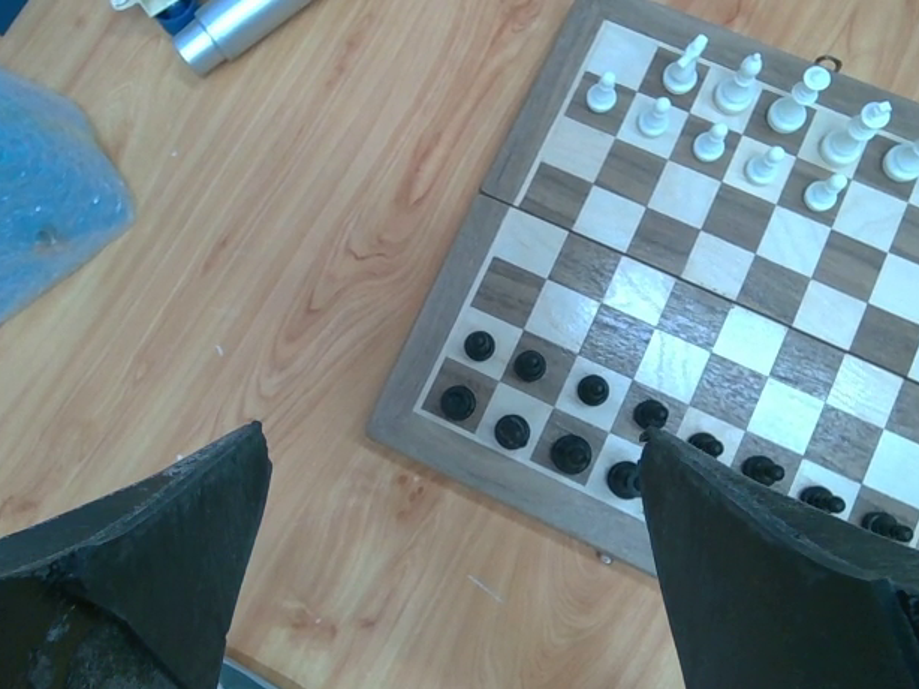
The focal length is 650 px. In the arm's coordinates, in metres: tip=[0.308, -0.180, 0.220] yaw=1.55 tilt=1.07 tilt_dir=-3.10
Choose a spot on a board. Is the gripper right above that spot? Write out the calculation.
Board: at (823, 333)
Where the gripper would land: (490, 463)
Gap right in the picture: about 0.170 m
Gap up in the picture: about 0.068 m
Picture right, in the arm's axes = (cos(yaw), sin(yaw)) = (cos(1.55), sin(1.55)) = (0.021, 1.000)
Picture up, in the arm's axes = (-sin(yaw), cos(yaw)) = (-1.000, 0.021)
Move = gap right * picture right + gap up * picture up = 0.170 * (0.021, 1.000) + 0.068 * (-1.000, 0.021) = (-0.064, 0.171) m
Goal = tip + move = (0.308, -0.180) + (-0.064, 0.171) = (0.244, -0.009) m
Length of the move = sqrt((-0.064)^2 + 0.171^2) = 0.183 m
Lined up (within 0.02 m)? 0.183 >= 0.02, so no
